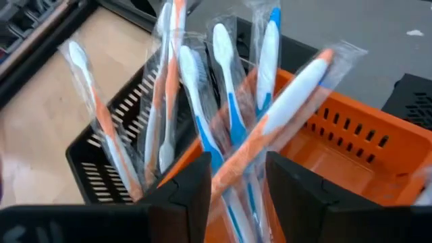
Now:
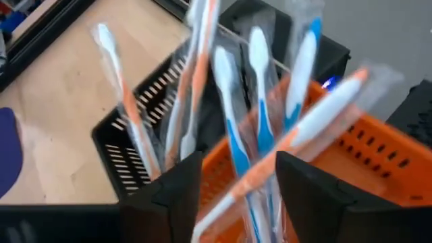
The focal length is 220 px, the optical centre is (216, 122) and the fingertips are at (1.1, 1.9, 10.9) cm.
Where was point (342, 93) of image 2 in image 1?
[309, 73]
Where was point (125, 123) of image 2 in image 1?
[100, 138]
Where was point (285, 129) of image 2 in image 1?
[256, 118]
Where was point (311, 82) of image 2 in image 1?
[278, 70]
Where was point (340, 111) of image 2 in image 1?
[309, 93]
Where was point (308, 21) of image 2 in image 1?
[267, 11]
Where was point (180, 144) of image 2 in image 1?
[158, 154]
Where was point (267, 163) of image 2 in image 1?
[241, 156]
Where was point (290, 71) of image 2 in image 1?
[256, 62]
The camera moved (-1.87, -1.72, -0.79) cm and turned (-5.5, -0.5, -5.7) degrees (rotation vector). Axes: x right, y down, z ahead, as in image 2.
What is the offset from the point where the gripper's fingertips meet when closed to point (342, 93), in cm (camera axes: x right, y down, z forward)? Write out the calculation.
Same point in image 1: (309, 73)
Lens distortion: small
Corrected for the turn = (309, 73) rotated by (5.5, 0.5, 5.7) degrees = (319, 60)
Shift in y = 60 − 93 = -33 px
Pixels from centre = 60 − 122 = -62 px
Depth = (focal length × move down − pixels from centre × move ahead) ÷ shift = (220 × (-1.72) − (-62) × (-0.79)) ÷ (-33) = (-378.4 − 48.98) ÷ (-33) = -427.38 ÷ (-33) = 13.0 cm
Right of the camera = (x − centre x) × depth ÷ focal length = (342 − 216) × 13.0 ÷ 220 = 7.4 cm
Down from the camera = (y − centre y) × depth ÷ focal length = (93 − 122) × 13.0 ÷ 220 = -1.7 cm
From the fingertips = (right, down, depth) − fingertips = (7.4, -1.7, 13.0) − (1.1, 1.9, 10.9) = (6.3, -3.6, 2.1) cm
Between the fingers? no
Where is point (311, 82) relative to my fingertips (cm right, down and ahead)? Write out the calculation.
Same point in image 1: (278, 70)
Lens distortion: small
Corrected for the turn = (278, 70) rotated by (5.5, 0.5, 5.7) degrees = (288, 54)
Shift in y = 54 − 82 = -28 px
Pixels from centre = 54 − 122 = -68 px
Depth = (focal length × move down − pixels from centre × move ahead) ÷ shift = (220 × (-1.72) − (-68) × (-0.79)) ÷ (-28) = (-378.4 − 53.72) ÷ (-28) = -432.12 ÷ (-28) = 15.4 cm
Right of the camera = (x − centre x) × depth ÷ focal length = (311 − 216) × 15.4 ÷ 220 = 6.7 cm
Down from the camera = (y − centre y) × depth ÷ focal length = (82 − 122) × 15.4 ÷ 220 = -2.8 cm
From the fingertips = (right, down, depth) − fingertips = (6.7, -2.8, 15.4) − (1.1, 1.9, 10.9) = (5.6, -4.7, 4.5) cm
Between the fingers? no
